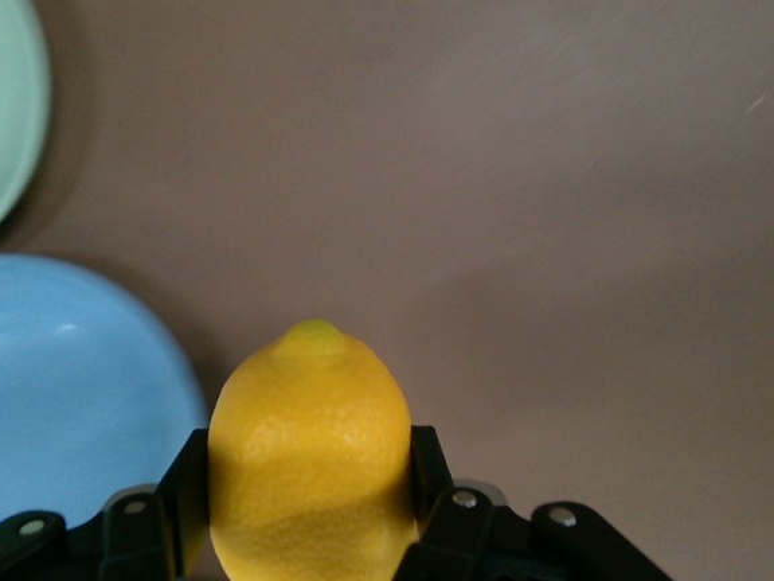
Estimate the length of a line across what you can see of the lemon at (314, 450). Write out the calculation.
Actual span ≈ 5.6 cm
Edges: (208, 450), (409, 450)
Span in pixels = 409 − 208 = 201 px
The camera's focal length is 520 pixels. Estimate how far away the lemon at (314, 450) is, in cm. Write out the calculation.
Distance from the camera = focal length × actual span ÷ span in pixels = 520 × 5.6 ÷ 201 = 14.5 cm
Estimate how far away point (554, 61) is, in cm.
27.1
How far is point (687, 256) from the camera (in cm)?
28.0
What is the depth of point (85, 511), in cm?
29.8
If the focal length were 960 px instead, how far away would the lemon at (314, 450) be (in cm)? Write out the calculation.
Distance from the camera = focal length × actual span ÷ span in pixels = 960 × 5.6 ÷ 201 = 26.7 cm
